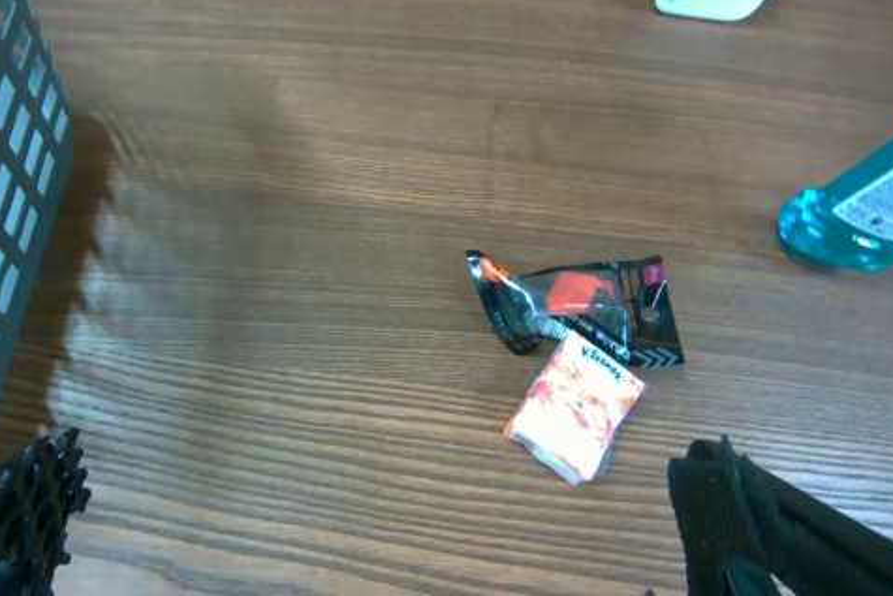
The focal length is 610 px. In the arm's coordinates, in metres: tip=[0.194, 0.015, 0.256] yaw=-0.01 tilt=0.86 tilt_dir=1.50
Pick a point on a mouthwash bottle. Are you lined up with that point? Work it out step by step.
Mouthwash bottle: pixel (856, 220)
Going straight down, the gripper lands at: (339, 507)
Error right in the image: about 0.316 m
Error up in the image: about 0.167 m
Image right, in the arm's axes = (cos(yaw), sin(yaw)) = (cos(-0.01), sin(-0.01)) = (1.000, -0.010)
Image up, in the arm's axes = (-sin(yaw), cos(yaw)) = (0.010, 1.000)
Move = error right * image right + error up * image up = 0.316 * (1.000, -0.010) + 0.167 * (0.010, 1.000) = (0.318, 0.164) m
Goal = tip + move = (0.194, 0.015) + (0.318, 0.164) = (0.512, 0.179) m
Distance to move = sqrt(0.318^2 + 0.164^2) = 0.358 m
Lined up (within 0.02 m)? 0.358 >= 0.02, so no
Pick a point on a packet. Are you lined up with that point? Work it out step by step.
Packet: pixel (602, 301)
Going straight down, the gripper lands at: (339, 507)
Error right in the image: about 0.161 m
Error up in the image: about 0.122 m
Image right, in the arm's axes = (cos(yaw), sin(yaw)) = (cos(-0.01), sin(-0.01)) = (1.000, -0.010)
Image up, in the arm's axes = (-sin(yaw), cos(yaw)) = (0.010, 1.000)
Move = error right * image right + error up * image up = 0.161 * (1.000, -0.010) + 0.122 * (0.010, 1.000) = (0.162, 0.120) m
Goal = tip + move = (0.194, 0.015) + (0.162, 0.120) = (0.356, 0.135) m
Distance to move = sqrt(0.162^2 + 0.120^2) = 0.202 m
Lined up (within 0.02 m)? 0.202 >= 0.02, so no
